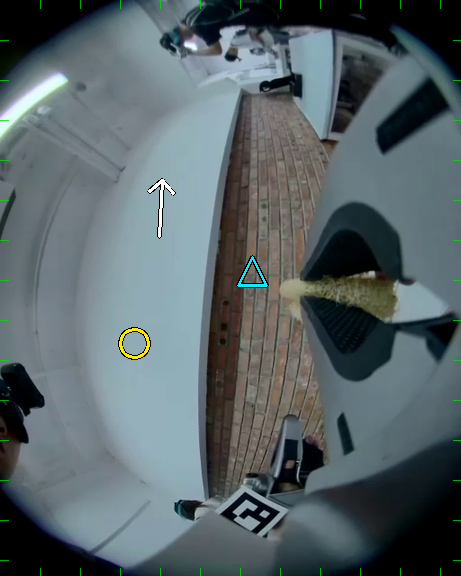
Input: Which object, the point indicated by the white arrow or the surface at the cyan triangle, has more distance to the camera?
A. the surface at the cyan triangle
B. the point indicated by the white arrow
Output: B
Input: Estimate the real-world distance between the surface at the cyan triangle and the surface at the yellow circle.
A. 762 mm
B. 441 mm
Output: A
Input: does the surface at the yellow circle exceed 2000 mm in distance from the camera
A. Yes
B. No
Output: B
